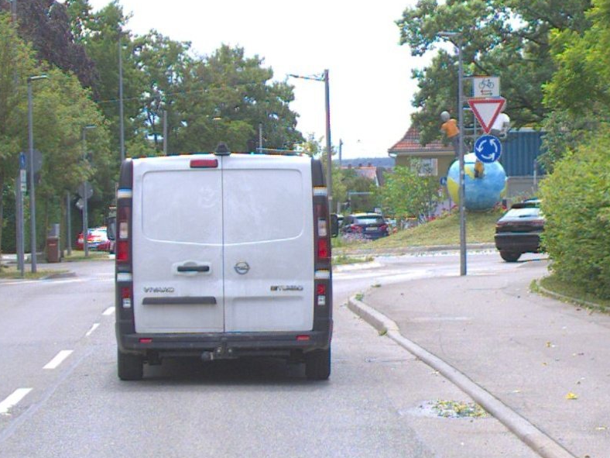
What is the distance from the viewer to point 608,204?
37.1 m

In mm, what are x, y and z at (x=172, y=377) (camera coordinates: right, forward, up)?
(-1113, 22281, -1239)

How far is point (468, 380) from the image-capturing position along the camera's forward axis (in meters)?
21.8

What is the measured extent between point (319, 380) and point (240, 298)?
0.93 meters

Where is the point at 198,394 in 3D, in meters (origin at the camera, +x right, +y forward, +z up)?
(-0.82, 20.38, -1.26)

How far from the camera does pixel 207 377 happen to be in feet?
72.7

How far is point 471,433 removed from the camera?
1702cm

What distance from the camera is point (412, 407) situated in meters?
19.1

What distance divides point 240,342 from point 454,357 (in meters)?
3.70

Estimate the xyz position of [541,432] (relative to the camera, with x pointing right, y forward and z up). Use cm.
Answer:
(152, 1701, -130)

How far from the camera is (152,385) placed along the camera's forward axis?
2132 centimetres

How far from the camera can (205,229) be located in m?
21.7

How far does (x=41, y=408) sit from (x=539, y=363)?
5.70 metres

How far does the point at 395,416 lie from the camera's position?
18382mm

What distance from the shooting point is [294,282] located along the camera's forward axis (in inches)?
855

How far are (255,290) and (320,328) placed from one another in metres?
0.67
